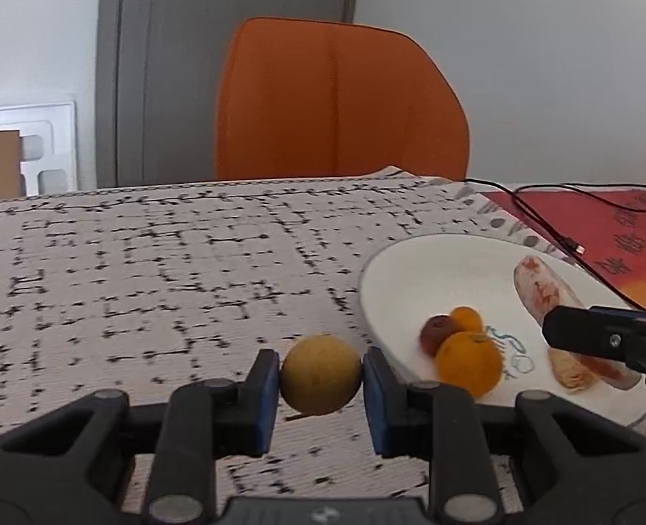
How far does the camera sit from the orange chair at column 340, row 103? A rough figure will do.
81 centimetres.

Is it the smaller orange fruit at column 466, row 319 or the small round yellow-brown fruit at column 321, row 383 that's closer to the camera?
The small round yellow-brown fruit.

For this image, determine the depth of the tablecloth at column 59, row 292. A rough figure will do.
30 centimetres.

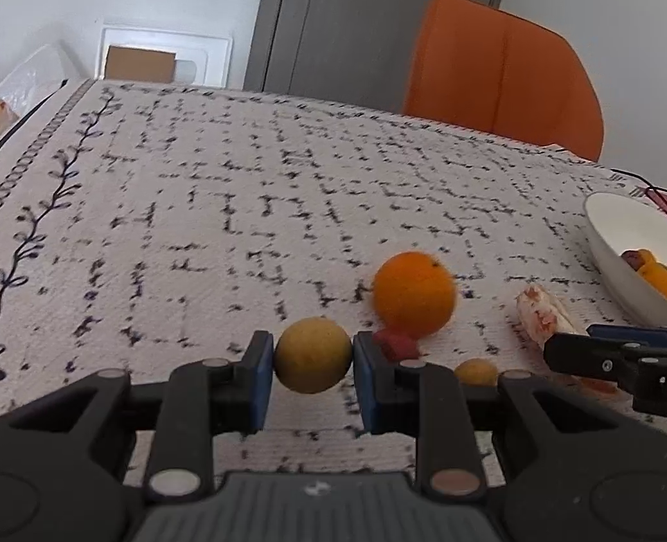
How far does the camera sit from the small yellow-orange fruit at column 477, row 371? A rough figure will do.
19 centimetres.

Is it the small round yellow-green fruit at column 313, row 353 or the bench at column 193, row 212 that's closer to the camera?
The small round yellow-green fruit.

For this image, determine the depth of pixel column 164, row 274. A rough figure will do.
21 centimetres.

